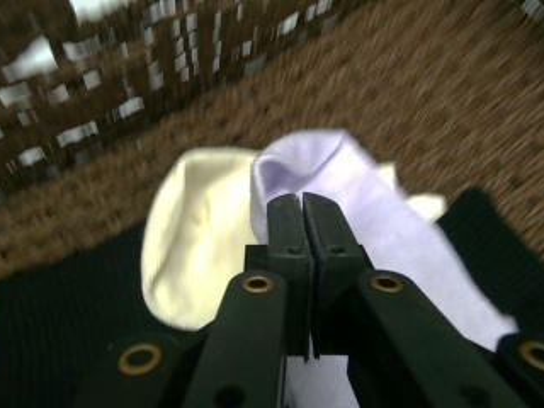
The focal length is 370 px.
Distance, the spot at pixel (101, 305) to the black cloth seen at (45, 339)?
2.4 cm
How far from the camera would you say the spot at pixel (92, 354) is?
13.9 cm
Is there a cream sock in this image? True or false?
True
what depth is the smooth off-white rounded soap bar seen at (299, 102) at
I don't see any smooth off-white rounded soap bar in this image.
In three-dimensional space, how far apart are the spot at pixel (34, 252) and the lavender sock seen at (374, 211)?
14.7 cm
